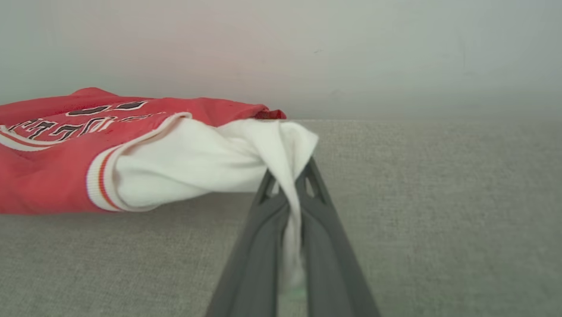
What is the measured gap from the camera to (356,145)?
22.8 cm

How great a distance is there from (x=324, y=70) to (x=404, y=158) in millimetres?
179

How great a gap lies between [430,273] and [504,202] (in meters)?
0.073

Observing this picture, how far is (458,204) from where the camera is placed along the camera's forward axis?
183mm

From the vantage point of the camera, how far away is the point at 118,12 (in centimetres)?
32.2

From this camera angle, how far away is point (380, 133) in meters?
0.235

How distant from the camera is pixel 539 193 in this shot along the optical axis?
0.181 m

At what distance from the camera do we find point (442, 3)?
0.900 feet

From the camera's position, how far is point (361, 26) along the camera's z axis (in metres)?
0.303

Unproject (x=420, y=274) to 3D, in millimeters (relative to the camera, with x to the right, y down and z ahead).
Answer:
(76, 63, 158)

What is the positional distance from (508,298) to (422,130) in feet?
0.427

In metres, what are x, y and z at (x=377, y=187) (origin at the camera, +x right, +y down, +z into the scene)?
(0.066, 0.020, 0.198)

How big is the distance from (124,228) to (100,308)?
50 mm

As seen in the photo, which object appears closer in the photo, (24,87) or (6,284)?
(6,284)

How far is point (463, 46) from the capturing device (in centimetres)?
30.7

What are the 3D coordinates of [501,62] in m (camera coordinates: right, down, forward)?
(0.253, -0.109, 0.315)

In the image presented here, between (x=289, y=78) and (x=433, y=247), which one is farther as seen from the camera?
(x=289, y=78)

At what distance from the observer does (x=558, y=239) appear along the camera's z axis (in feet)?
0.527

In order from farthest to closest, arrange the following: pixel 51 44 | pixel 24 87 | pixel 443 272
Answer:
pixel 24 87 → pixel 51 44 → pixel 443 272

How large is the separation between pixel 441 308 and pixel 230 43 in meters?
0.320

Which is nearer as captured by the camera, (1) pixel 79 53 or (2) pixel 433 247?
(2) pixel 433 247

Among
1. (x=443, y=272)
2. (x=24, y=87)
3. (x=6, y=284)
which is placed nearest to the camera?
(x=443, y=272)

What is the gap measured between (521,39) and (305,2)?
0.774 ft
